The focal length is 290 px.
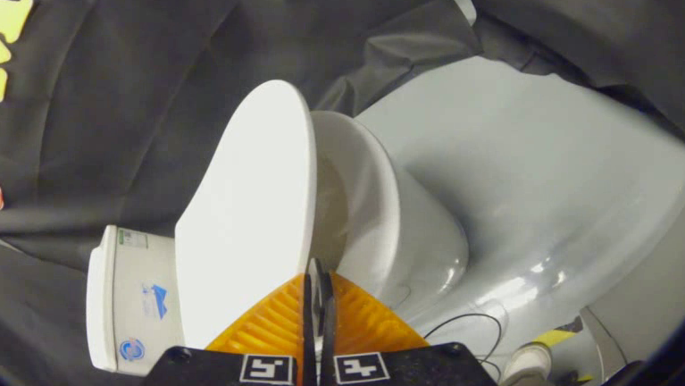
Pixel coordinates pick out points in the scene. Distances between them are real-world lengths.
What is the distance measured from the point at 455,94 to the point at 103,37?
100.0 cm

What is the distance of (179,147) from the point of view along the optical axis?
877 mm

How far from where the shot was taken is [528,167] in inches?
18.87

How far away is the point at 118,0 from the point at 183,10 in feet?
0.71

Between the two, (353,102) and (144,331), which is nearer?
(144,331)

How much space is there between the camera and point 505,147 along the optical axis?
528 mm

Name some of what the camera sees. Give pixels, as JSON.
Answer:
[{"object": "white toilet lid", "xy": [248, 212]}, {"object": "bowl", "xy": [400, 230]}]

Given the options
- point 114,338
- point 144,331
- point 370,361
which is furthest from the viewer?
point 144,331

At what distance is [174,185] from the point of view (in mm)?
977

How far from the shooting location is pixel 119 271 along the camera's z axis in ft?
1.32

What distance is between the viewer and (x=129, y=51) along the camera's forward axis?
54.9 centimetres

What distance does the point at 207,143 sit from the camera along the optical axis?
920 millimetres

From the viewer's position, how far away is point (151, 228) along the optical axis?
107.9cm

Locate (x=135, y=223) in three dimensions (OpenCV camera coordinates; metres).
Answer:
(-0.896, 0.186, 1.017)

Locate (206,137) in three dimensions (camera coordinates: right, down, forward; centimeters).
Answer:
(-46.9, -21.4, 90.1)

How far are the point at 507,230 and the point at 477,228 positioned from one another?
6.5 cm

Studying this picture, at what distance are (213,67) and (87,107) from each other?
0.45m

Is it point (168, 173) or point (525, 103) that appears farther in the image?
point (168, 173)
